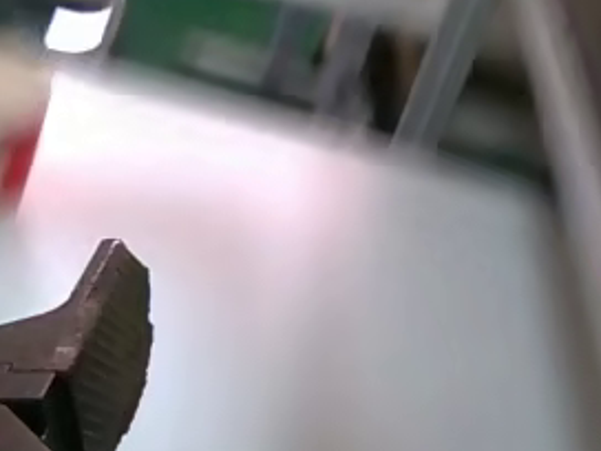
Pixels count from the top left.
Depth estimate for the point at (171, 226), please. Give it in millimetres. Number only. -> 697
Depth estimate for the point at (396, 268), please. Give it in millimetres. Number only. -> 711
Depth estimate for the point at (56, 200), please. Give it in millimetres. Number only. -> 693
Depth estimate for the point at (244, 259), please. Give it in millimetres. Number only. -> 687
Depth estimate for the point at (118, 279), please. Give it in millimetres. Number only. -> 139
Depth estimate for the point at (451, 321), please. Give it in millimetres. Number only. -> 683
